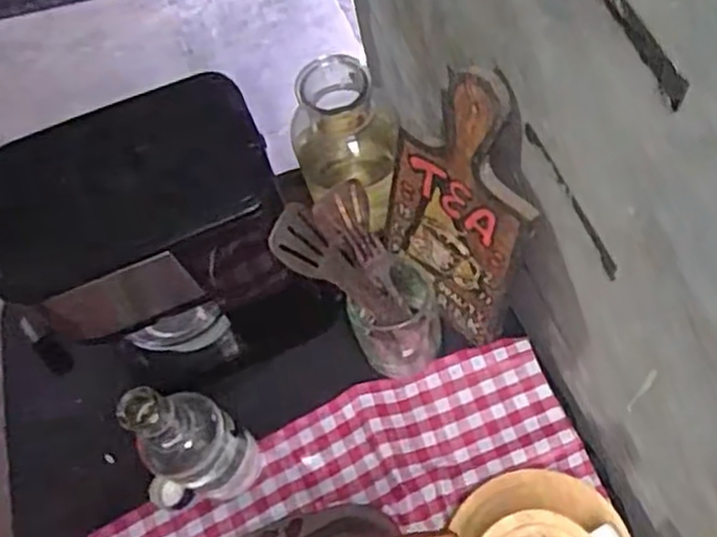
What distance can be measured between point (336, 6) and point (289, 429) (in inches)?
57.63

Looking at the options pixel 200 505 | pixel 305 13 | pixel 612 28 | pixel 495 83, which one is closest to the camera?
pixel 612 28

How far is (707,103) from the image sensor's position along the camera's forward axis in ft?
0.899

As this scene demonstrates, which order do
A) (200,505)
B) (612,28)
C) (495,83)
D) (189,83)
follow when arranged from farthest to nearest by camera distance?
(200,505), (189,83), (495,83), (612,28)

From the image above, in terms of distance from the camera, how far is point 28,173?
0.565 metres

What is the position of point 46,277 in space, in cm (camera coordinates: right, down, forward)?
(-20.4, 0.4, 52.8)

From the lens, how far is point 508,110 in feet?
1.695

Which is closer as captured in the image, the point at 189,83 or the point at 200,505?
the point at 189,83

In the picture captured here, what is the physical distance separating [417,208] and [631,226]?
0.284 meters

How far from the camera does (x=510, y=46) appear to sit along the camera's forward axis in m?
0.485

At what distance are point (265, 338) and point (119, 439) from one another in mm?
153

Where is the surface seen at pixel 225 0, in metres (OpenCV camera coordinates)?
(-0.342, -0.705, 1.950)

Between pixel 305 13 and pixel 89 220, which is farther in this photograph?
pixel 305 13

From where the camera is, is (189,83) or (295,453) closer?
(189,83)

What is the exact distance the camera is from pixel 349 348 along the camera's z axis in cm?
72.9

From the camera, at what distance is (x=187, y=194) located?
1.798 ft

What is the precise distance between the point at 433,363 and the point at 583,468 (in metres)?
0.166

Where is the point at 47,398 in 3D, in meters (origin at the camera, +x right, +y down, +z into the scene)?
(-0.270, 0.112, 0.712)

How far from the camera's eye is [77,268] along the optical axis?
0.529m

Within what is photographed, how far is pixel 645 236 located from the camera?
0.387 metres

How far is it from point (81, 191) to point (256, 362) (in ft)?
0.804

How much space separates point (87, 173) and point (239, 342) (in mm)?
230

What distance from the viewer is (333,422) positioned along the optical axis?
0.704 meters
